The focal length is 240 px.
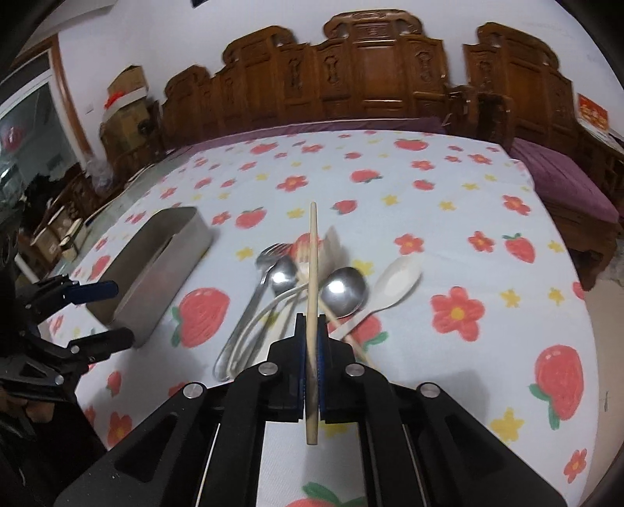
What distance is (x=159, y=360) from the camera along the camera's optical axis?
20.9cm

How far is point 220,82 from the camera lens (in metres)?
1.200

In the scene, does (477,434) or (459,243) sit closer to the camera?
(477,434)

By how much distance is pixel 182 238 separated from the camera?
0.275 m

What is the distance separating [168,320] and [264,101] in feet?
4.637

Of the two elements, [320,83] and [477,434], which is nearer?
[477,434]

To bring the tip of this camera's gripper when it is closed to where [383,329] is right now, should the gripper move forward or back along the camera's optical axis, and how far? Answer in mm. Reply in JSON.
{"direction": "forward", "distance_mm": 65}

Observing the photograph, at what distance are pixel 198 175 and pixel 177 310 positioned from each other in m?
0.469

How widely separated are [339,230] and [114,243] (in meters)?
0.539

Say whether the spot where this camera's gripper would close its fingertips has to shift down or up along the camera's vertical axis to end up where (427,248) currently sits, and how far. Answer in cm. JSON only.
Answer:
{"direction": "up", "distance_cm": 5.3}

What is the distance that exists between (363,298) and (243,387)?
0.161m

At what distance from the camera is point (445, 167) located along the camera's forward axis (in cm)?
36.4

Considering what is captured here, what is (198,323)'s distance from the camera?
23.6 centimetres

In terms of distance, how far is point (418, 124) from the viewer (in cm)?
86.7

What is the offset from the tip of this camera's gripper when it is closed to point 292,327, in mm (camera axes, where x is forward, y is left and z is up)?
(85, 18, -22)

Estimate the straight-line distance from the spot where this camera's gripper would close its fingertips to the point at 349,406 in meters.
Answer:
0.069

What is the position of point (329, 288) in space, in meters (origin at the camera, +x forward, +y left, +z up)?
(0.211, -0.016, -0.023)

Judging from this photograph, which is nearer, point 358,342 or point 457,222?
point 358,342

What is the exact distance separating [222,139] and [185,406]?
1639mm

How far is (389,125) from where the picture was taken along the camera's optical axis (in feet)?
2.959

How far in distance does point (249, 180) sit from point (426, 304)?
0.403 meters

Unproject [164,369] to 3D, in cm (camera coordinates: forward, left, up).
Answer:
(20.0, 15.3, -11.2)

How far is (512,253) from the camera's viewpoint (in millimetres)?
211

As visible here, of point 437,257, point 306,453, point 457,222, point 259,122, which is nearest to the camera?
point 306,453

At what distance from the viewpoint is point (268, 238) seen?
1.014 feet

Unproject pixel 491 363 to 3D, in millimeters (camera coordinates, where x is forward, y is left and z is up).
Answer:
(145, -151, -84)

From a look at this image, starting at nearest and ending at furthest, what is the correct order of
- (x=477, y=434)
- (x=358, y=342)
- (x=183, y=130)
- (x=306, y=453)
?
(x=477, y=434)
(x=306, y=453)
(x=358, y=342)
(x=183, y=130)
